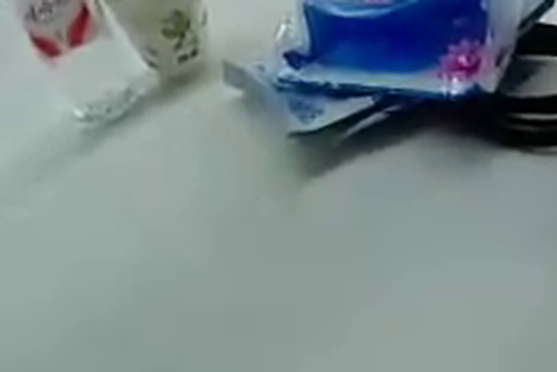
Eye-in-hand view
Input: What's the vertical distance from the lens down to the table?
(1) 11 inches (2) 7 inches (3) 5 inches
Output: 2
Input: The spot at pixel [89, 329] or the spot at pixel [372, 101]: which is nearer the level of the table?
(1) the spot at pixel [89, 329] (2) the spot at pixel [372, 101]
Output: 1
